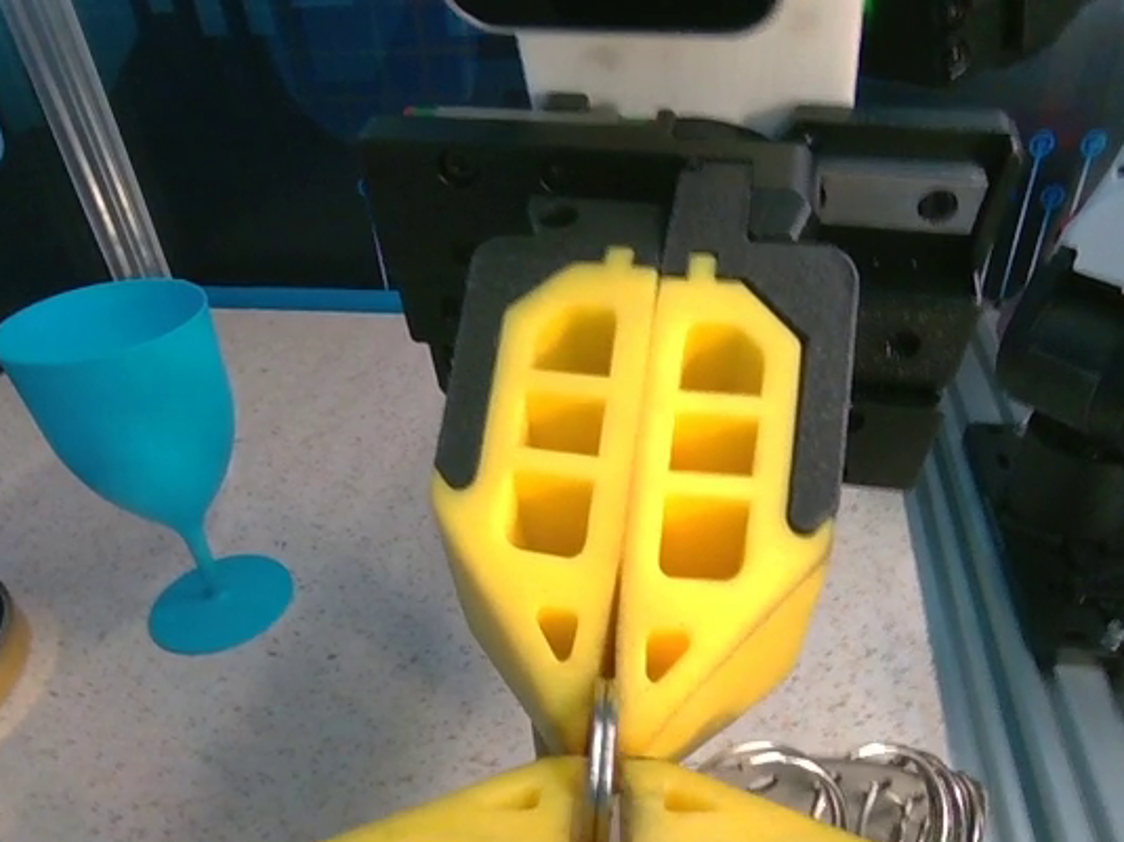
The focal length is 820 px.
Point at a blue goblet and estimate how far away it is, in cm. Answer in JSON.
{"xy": [116, 368], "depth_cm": 31.2}
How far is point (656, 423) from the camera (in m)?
0.10
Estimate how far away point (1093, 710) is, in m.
0.36
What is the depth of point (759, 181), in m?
0.11
